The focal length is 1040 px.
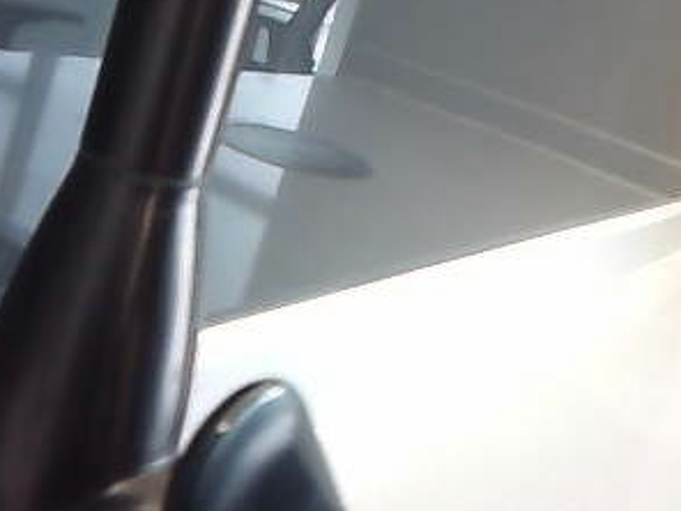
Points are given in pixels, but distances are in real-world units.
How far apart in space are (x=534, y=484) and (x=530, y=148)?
0.684 feet

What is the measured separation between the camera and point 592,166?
71.1cm

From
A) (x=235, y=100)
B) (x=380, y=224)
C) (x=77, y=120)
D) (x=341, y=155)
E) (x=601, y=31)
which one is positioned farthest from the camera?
(x=601, y=31)

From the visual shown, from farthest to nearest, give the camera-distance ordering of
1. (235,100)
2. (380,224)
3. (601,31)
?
(601,31), (380,224), (235,100)

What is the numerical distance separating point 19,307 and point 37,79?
9.6 centimetres

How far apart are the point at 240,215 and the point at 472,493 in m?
0.16

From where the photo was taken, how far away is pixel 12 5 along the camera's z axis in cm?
25.5

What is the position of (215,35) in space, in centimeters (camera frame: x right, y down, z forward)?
(-2.2, -3.9, 18.3)

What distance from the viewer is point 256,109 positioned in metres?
0.36

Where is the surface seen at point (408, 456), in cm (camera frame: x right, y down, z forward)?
(3.0, 8.8, 46.7)

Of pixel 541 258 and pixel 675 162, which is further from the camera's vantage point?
pixel 675 162

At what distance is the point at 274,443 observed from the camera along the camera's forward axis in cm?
11.8

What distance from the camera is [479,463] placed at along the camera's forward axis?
1.575 ft

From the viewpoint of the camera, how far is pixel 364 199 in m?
0.45

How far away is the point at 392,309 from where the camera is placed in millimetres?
478

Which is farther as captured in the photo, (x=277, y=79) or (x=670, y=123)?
(x=670, y=123)

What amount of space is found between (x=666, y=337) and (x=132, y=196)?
62.5cm

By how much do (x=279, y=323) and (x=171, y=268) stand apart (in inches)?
8.59

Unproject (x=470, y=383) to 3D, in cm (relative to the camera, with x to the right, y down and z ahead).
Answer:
(7.0, 6.9, 56.9)

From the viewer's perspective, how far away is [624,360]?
672 mm

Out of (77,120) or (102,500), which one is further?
(77,120)

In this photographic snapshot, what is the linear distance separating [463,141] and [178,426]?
1.104 ft

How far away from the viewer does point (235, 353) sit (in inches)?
14.89
